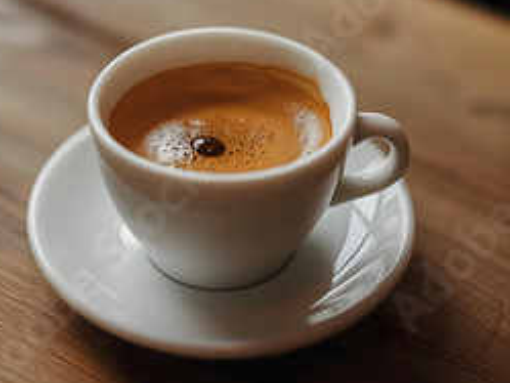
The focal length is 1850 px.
Operator: Looking at the picture, what's the actual width of the cup handle?
Robot: Somewhere near 19mm.
Operator: Which of the two, the white saucer or the inner rim of cup seen at [220, 52], is bigger when measured along its longest axis?
Robot: It'd be the white saucer.
Operator: Could you tell me the width of the white ceramic cup seen at [240, 199]?
Robot: Just about 79mm.
